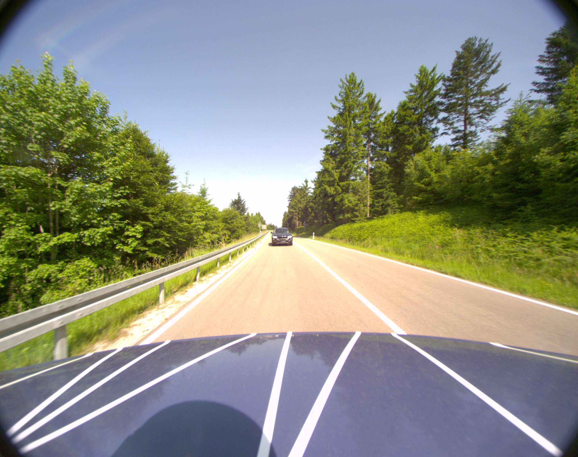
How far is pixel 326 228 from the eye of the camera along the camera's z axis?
4063 cm

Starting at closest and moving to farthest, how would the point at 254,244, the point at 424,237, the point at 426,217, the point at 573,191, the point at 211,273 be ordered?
the point at 211,273, the point at 573,191, the point at 424,237, the point at 426,217, the point at 254,244

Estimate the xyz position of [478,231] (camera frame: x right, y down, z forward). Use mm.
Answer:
(10113, 18, 10920)

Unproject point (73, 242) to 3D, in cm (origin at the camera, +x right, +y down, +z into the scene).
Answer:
(-845, 45, 791)

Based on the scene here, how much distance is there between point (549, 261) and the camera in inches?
253

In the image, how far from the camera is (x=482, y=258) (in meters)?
8.10

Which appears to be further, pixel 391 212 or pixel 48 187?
pixel 391 212

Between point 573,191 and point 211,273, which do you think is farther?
point 573,191

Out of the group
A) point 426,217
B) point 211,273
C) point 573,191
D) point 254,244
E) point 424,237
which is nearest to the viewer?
point 211,273

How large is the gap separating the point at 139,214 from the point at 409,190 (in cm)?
2754

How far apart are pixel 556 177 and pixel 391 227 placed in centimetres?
957

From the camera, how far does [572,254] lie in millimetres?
6217

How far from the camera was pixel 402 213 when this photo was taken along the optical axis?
83.0 ft

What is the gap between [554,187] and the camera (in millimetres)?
9180

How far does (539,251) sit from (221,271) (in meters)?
12.0

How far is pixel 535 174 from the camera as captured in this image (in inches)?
397

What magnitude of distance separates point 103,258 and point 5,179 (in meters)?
5.26

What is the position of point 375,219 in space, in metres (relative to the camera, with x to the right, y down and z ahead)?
(10.17, -1.30, 24.16)

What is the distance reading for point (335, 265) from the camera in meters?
9.16

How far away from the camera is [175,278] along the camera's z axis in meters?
4.95

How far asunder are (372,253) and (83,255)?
613 inches

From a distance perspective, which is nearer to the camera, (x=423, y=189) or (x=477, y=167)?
(x=477, y=167)

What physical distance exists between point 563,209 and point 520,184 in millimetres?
2129
